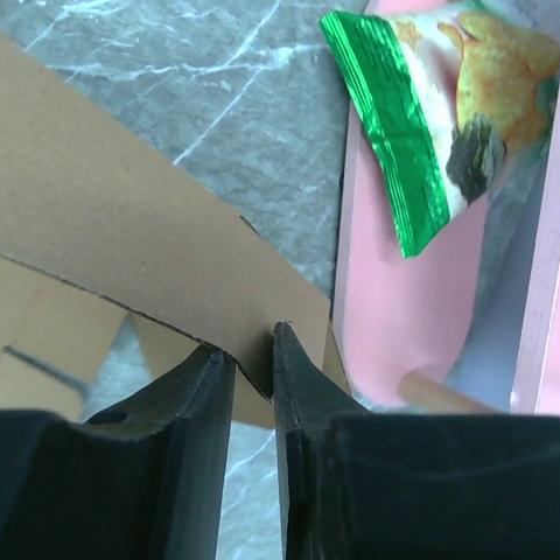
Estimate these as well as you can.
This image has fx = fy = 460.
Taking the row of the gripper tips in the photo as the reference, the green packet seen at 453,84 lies above it.
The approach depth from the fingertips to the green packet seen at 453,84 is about 218 millimetres.
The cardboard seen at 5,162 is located 85 millimetres from the end effector's fingertips.
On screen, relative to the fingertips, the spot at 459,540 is lower.
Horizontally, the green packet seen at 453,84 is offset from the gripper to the right.
